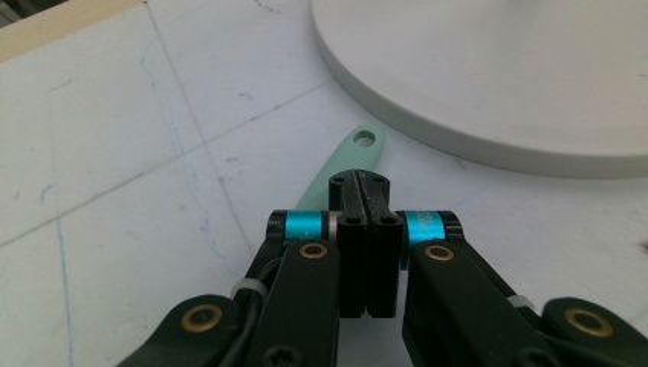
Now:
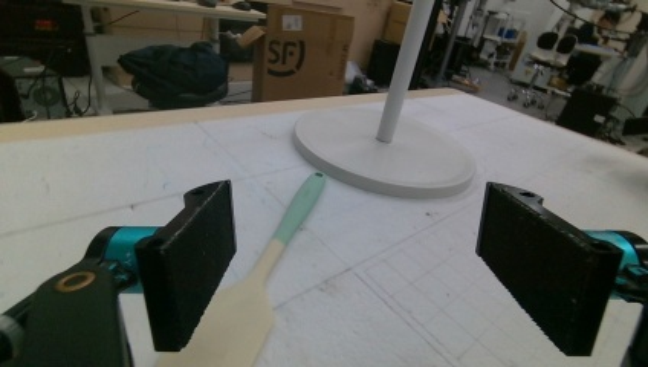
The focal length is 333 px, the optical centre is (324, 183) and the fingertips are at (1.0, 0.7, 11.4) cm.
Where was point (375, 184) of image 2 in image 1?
[487, 149]
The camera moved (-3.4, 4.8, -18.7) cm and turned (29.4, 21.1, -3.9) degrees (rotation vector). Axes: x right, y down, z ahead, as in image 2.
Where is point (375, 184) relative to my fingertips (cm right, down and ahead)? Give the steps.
Same point in image 1: (487, 149)
Lens distortion: small
Without the rotation = (487, 149) rotated by (-29.4, -21.1, 3.9) degrees = (354, 332)
Parallax in y = 332 - 184 = 148 px
Pixels from centre = 332 - 183 = 149 px
Depth = (focal length · move down - pixels from centre · move ahead) / parallax = (333 · 4.8 - 149 · (-18.7)) / 148 = (1598.4 - (-2786.3)) / 148 = 4384.7 / 148 = 29.6 cm
Right of the camera = (x - centre x) · depth / focal length = (375 - 324) · 29.6 / 333 = 4.5 cm
Down from the camera = (y - centre y) · depth / focal length = (184 - 183) · 29.6 / 333 = 0.1 cm
From the fingertips = (right, down, depth) - fingertips = (4.5, 0.1, 29.6) - (1.0, 0.7, 11.4) = (3.5, -0.6, 18.2) cm
Between the fingers? no
